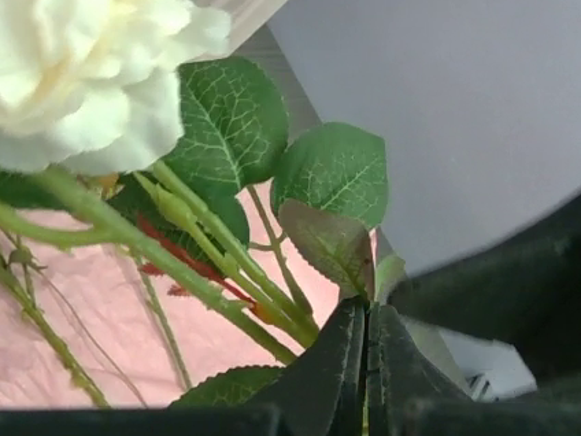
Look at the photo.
Prompt: Which one is more distant from the lens: the spot at (15, 43) or the spot at (384, 310)?
Response: spot at (384, 310)

Prompt: If I'm looking through this camera, how far away is the spot at (322, 358) (m)? No need to be exact. Number only.
Response: 0.10

Prompt: what depth is the spot at (399, 388) at
Report lengths in m. No need to be exact. Number only.
Response: 0.09

Prompt: Depth to the spot at (92, 287), please. Report lengths in m. No need to be exact. Number only.
Response: 0.47

